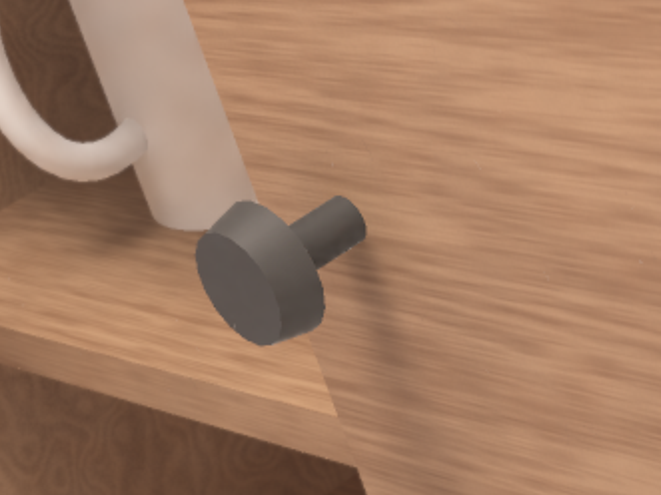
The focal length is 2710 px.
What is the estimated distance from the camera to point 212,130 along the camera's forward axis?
27.51 inches

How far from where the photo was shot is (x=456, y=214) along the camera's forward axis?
1.590ft

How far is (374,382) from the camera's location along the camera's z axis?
0.54m

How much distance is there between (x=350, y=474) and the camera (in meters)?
0.87

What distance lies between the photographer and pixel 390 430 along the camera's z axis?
0.54 metres

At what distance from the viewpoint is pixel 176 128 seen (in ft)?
2.30
